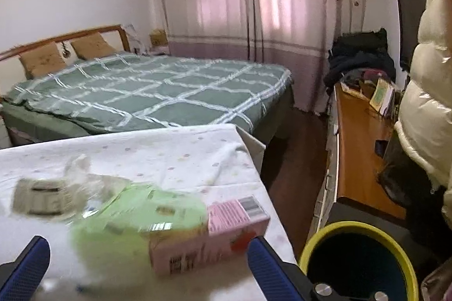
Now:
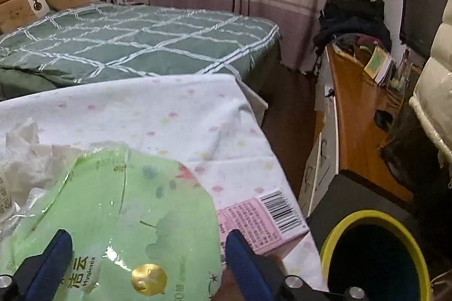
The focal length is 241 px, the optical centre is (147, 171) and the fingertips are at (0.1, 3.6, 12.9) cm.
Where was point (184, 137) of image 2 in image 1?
[195, 170]
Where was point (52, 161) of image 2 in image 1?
[103, 186]
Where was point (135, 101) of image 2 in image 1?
[160, 145]
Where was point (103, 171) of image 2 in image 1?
[140, 192]
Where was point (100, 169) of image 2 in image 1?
[138, 192]
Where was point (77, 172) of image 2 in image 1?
[123, 194]
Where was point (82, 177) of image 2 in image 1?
[126, 196]
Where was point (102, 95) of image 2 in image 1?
[135, 141]
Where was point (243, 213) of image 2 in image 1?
[226, 207]
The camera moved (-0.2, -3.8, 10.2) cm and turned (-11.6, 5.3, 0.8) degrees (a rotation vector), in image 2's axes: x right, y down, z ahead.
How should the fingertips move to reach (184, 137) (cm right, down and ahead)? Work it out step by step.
In image 1: (195, 170)
Lens distortion: too large to triangulate
Depth ≈ 25.8 cm
Right of the camera = (x − centre x) × depth / focal length = (184 − 147) × 25.8 / 241 = 4.0 cm
Down from the camera = (y − centre y) × depth / focal length = (137 − 171) × 25.8 / 241 = -3.6 cm
From the fingertips = (right, down, depth) − fingertips = (4.0, -3.6, 25.8) − (0.1, 3.6, 12.9) = (3.9, -7.2, 12.9) cm
Between the fingers? no
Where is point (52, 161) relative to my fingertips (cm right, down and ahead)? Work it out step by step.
In image 1: (103, 186)
Lens distortion: too large to triangulate
Depth ≈ 20.9 cm
Right of the camera ≈ -8.8 cm
Down from the camera ≈ -0.9 cm
From the fingertips = (right, down, depth) − fingertips = (-8.8, -0.9, 20.9) − (0.1, 3.6, 12.9) = (-8.9, -4.5, 8.0) cm
Between the fingers? no
